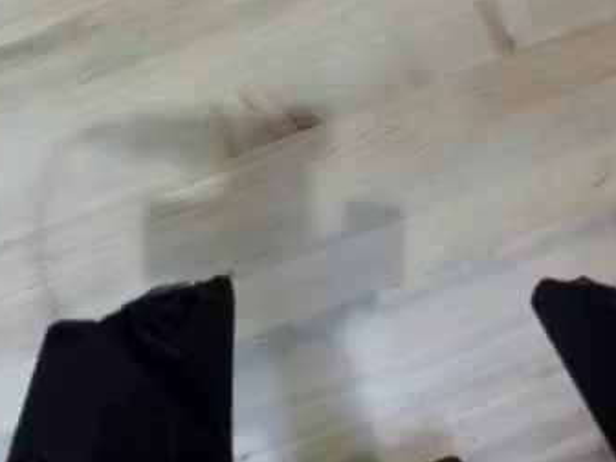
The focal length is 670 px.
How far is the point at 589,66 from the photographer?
55.1cm

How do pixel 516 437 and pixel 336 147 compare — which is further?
pixel 516 437

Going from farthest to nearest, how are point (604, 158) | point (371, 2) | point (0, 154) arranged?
point (604, 158), point (371, 2), point (0, 154)

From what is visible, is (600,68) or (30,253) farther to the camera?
(600,68)

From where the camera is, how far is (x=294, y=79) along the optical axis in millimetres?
515

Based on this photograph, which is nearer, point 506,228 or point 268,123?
point 268,123

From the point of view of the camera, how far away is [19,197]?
488mm

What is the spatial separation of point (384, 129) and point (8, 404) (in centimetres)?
36.3

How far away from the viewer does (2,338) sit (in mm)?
492

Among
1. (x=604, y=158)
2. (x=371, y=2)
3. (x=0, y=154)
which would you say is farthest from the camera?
(x=604, y=158)

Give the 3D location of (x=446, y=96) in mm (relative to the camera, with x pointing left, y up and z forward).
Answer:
(-105, 104, 535)

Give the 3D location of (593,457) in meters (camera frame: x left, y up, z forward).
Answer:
(-0.231, -0.186, 0.573)

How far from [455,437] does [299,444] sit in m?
0.13

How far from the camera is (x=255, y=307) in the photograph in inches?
20.52

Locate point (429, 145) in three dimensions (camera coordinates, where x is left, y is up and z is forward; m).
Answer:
(-0.093, 0.066, 0.535)

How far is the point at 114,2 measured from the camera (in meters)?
0.49

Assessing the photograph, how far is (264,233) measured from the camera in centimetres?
51.9

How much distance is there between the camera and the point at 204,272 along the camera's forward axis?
51.2cm

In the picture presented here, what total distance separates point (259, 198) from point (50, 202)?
0.16 metres

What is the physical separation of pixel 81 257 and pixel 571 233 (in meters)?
0.39

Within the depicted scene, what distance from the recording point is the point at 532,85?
545 mm

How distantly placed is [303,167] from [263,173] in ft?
0.10

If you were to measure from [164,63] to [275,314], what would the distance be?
21.2 cm
